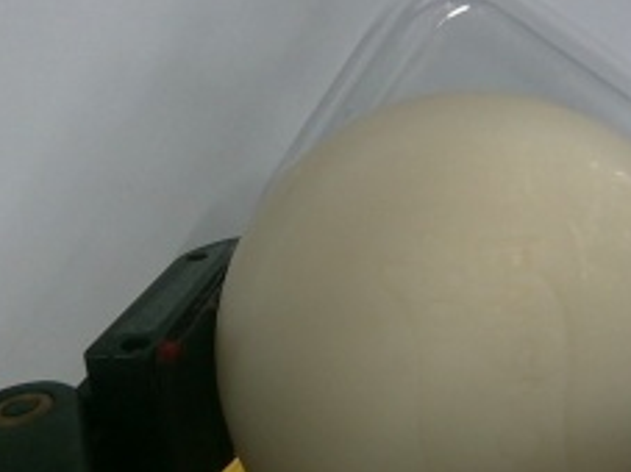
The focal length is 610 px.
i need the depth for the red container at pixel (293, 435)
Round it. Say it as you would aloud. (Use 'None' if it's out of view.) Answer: None
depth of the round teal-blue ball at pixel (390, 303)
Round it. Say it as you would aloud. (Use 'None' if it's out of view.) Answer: None
